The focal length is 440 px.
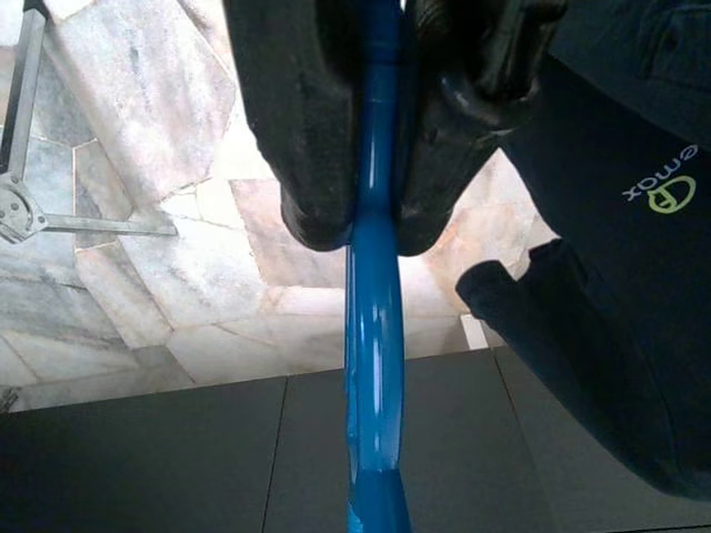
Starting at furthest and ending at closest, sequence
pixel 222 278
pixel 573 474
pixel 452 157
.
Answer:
pixel 222 278
pixel 573 474
pixel 452 157

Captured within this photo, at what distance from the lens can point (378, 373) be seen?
75 mm

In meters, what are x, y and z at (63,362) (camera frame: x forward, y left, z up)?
(1.102, 0.733, -0.216)

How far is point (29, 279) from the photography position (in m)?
0.97

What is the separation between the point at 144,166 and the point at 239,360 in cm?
50.3

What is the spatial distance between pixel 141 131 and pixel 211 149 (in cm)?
12.3

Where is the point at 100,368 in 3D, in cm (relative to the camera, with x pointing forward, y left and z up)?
(110.6, 64.2, -23.1)

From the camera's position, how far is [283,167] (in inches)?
2.59

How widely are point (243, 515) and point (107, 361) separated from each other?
0.70 metres

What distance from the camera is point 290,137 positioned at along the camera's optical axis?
60 millimetres

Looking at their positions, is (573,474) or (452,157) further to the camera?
(573,474)

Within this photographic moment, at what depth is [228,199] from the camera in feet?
2.81

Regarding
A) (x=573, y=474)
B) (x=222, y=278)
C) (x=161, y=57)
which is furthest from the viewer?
(x=222, y=278)

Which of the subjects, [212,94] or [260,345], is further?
[260,345]

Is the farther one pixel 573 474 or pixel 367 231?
pixel 573 474

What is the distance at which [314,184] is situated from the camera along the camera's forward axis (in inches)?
2.71

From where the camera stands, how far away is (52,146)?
2.627 ft

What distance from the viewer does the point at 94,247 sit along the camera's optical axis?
3.010ft

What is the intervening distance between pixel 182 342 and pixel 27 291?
0.35 meters

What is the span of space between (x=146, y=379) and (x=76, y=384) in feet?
0.64

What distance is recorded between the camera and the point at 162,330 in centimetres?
103.6

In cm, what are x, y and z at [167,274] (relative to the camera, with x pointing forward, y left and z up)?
(95.0, 40.7, 0.3)
